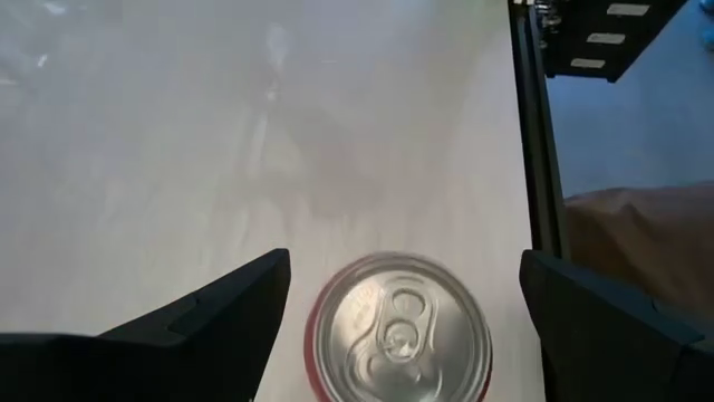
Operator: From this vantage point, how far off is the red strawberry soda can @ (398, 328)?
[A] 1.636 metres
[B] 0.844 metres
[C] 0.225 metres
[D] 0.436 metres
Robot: [C] 0.225 metres
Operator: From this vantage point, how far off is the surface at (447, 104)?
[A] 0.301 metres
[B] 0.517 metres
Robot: [A] 0.301 metres
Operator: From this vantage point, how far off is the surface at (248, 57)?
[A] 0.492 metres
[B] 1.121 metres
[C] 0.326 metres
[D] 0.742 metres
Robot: [C] 0.326 metres
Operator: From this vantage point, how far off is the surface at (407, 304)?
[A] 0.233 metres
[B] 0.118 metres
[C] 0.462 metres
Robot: [A] 0.233 metres
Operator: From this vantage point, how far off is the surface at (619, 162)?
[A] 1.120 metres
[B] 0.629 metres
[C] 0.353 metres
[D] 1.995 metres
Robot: [A] 1.120 metres
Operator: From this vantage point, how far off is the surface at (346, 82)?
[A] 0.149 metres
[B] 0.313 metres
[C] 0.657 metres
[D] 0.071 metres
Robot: [B] 0.313 metres
